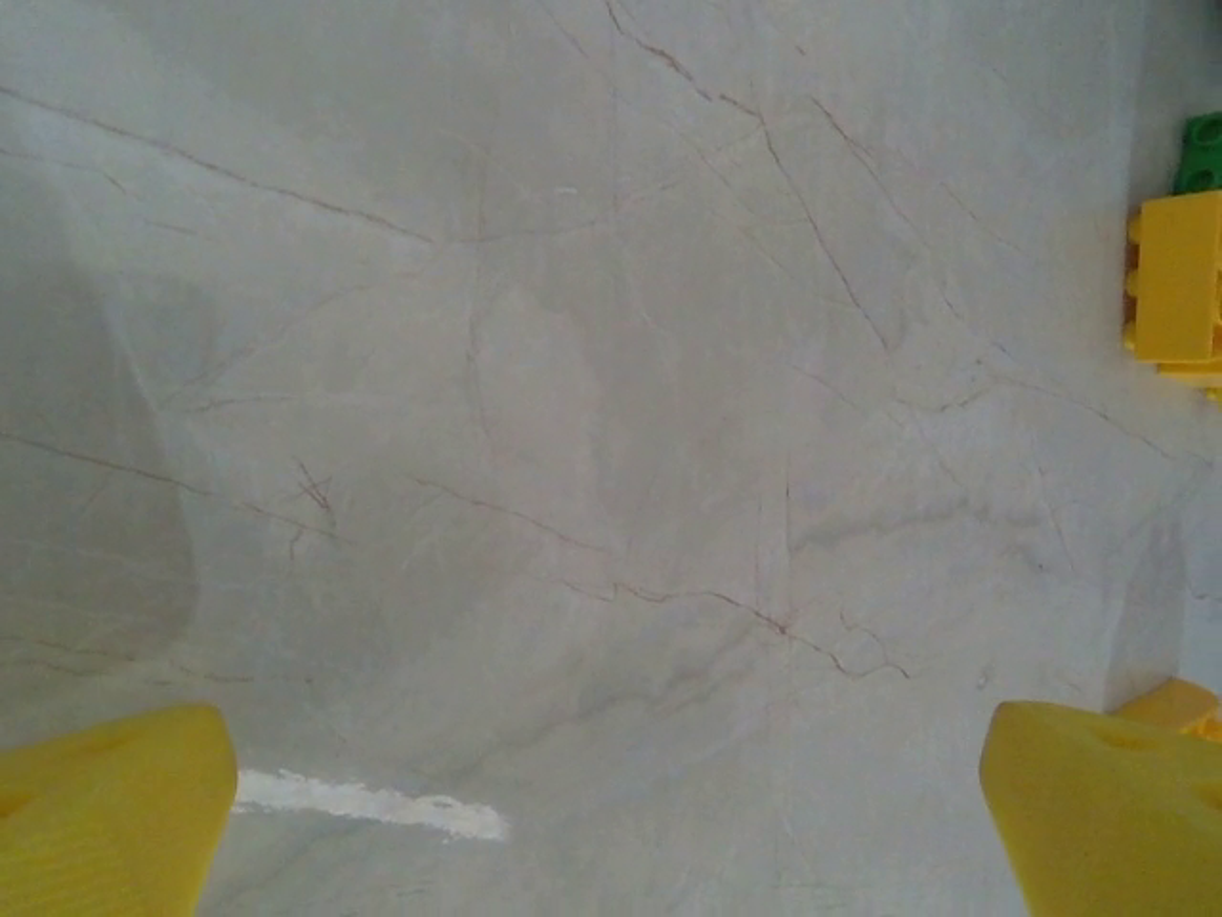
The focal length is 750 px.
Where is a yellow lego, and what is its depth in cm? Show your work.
Pixel: (1173, 281)
Endpoints: (1173, 197), (1173, 362)
Size in the image = 362 − 197 = 165 px
Actual size ≈ 4.8 cm
Distance from the camera = focal length × actual size ÷ size in the image = 750 × 4.8 ÷ 165 = 21.8 cm
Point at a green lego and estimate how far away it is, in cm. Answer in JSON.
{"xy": [1190, 182], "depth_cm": 23.7}
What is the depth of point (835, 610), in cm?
17.0
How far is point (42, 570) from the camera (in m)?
0.087
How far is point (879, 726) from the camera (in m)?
0.185
